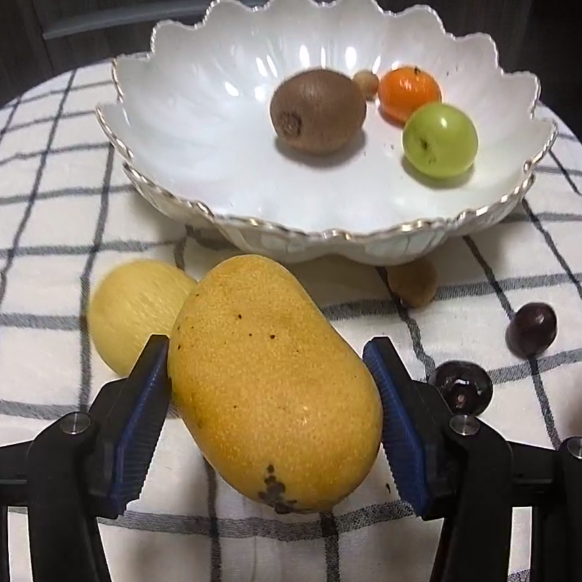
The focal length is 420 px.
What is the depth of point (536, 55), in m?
0.649
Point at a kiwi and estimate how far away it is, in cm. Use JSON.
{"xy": [316, 110], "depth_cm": 24.2}
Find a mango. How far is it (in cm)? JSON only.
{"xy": [279, 403], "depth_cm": 8.7}
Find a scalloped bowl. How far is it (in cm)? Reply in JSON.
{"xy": [189, 126], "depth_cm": 28.9}
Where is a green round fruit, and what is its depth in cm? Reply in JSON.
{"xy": [441, 144], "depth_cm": 22.5}
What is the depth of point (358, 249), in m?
0.170
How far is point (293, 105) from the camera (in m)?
0.245
